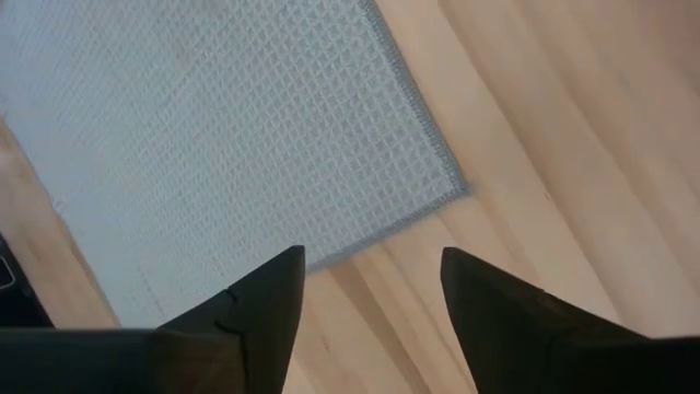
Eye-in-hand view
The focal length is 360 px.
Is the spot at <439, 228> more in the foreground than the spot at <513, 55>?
no
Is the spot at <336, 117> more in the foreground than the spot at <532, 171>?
no
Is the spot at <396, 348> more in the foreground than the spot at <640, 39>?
no
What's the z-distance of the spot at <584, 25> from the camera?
15.3 cm
